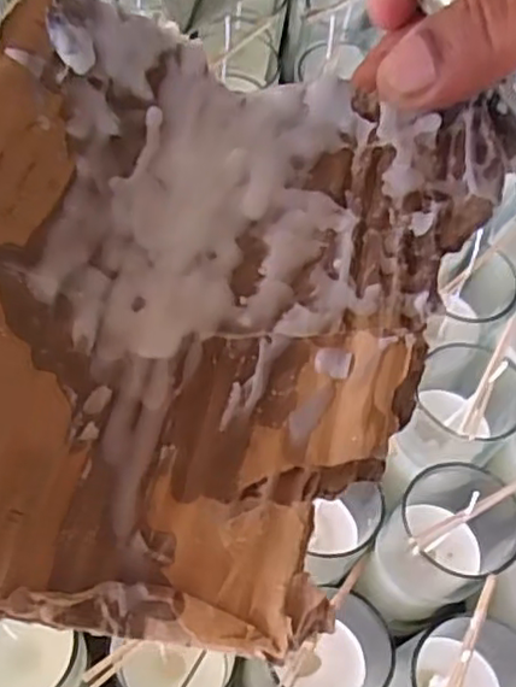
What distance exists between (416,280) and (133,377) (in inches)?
3.22

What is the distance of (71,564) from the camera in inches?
5.70

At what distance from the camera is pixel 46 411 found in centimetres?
15.9

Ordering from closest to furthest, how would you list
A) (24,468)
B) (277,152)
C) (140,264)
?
(24,468)
(140,264)
(277,152)

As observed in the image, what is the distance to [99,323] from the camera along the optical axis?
0.580 feet

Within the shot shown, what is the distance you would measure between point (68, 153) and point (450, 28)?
0.105 metres

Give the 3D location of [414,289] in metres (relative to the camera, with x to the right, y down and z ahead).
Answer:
(0.040, -0.012, 0.207)

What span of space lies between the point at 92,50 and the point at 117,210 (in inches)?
1.53

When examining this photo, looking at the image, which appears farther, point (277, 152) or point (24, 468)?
point (277, 152)

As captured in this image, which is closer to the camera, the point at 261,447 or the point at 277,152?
the point at 261,447

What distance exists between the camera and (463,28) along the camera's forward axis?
0.708ft

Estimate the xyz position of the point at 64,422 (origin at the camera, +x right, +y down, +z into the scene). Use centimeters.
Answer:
(-4.3, 1.8, 16.0)

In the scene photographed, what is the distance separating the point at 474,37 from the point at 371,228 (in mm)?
51

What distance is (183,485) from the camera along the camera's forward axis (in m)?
0.163

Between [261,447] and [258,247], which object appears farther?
[258,247]

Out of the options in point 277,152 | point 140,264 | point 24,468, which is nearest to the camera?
point 24,468

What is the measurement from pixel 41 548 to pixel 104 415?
0.116 feet

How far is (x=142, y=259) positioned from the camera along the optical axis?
0.190 meters

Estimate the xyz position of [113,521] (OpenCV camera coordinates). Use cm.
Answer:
(-3.2, 3.9, 15.5)

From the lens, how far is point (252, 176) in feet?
0.705

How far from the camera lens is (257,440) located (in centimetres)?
17.1

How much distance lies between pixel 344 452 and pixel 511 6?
0.396 feet

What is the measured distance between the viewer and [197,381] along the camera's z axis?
178mm
